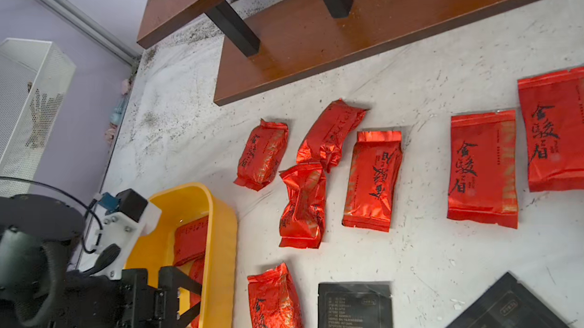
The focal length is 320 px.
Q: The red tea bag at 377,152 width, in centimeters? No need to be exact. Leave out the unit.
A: 5
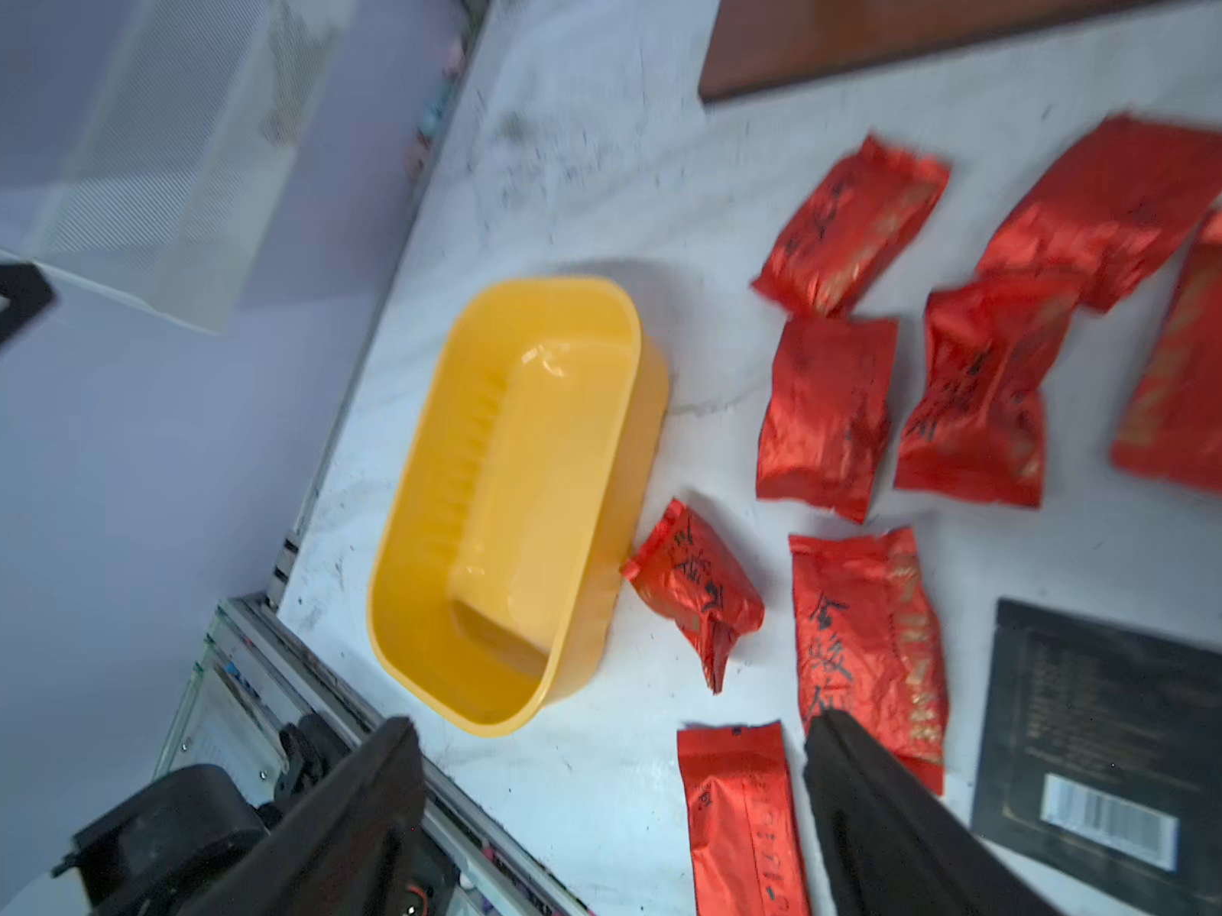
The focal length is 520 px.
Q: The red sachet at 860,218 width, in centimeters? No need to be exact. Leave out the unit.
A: 6
